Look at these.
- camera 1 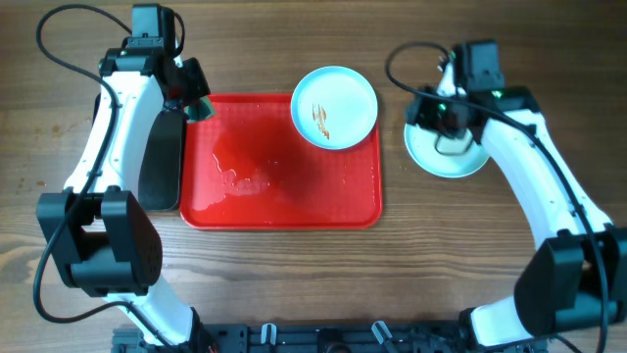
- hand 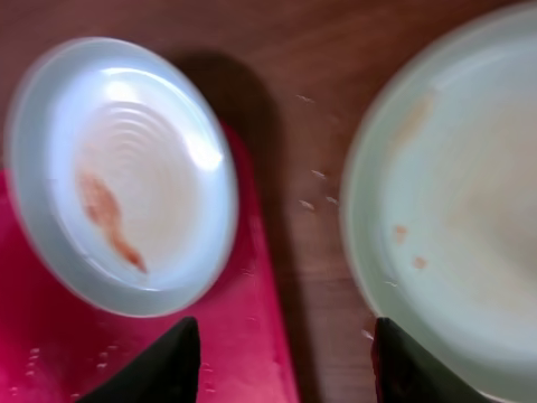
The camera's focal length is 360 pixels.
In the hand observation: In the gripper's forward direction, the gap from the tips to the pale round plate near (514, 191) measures 4.0 inches.
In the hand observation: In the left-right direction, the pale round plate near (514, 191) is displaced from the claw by 4.7 inches to the right.
